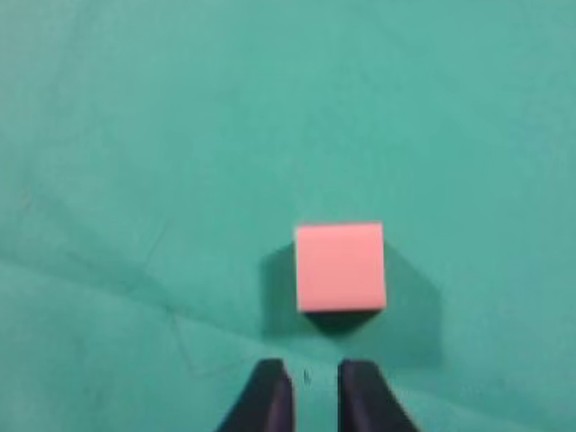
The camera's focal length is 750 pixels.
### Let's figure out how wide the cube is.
Maybe 3.0 cm.

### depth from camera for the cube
Depth: 26.1 cm.

